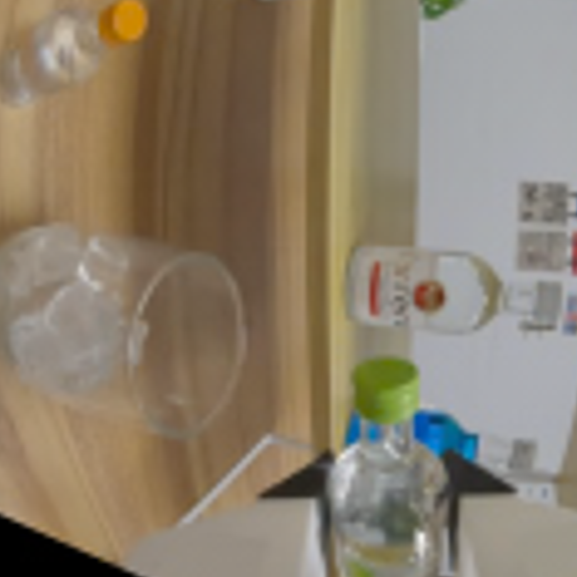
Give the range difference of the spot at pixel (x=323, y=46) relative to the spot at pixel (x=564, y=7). -118.7 cm
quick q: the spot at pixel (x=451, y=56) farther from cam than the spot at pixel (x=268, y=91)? Yes
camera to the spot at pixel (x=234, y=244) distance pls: 39.3 cm
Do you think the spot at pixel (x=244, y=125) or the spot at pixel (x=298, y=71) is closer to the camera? The spot at pixel (x=244, y=125)
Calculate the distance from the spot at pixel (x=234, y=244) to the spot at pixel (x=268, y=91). 16.0 cm
